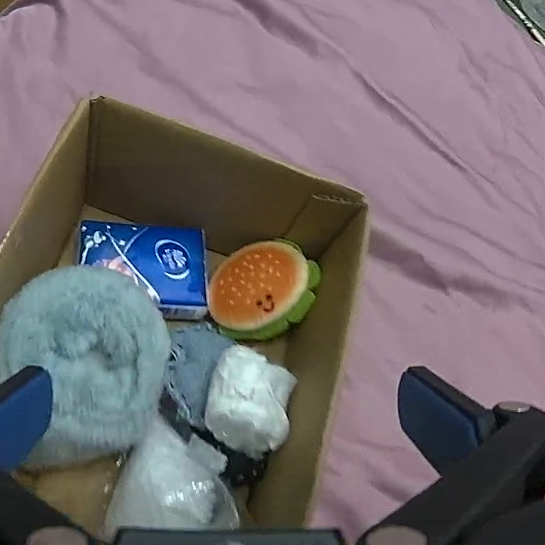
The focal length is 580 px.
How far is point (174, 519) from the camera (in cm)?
22.3
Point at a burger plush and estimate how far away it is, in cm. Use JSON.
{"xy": [263, 289], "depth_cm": 30.2}
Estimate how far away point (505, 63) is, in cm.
54.9
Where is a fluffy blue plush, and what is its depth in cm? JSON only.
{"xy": [78, 340], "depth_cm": 23.5}
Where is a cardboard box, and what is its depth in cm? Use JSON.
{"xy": [343, 309], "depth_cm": 25.8}
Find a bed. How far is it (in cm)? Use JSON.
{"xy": [467, 122], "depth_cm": 48.5}
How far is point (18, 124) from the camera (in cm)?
35.9
